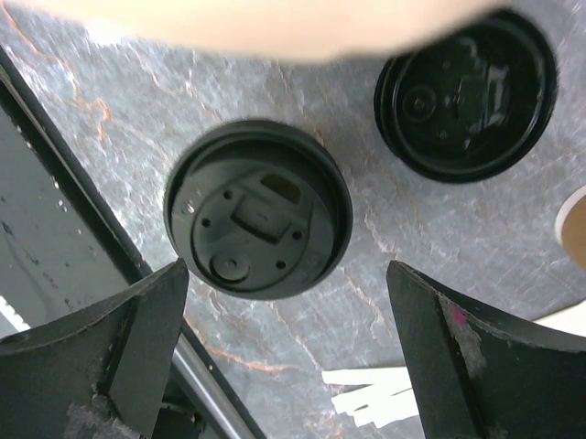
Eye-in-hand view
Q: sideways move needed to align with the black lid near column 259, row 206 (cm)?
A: 1.1 cm left
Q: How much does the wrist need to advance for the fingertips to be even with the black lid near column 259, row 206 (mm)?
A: Approx. 20 mm
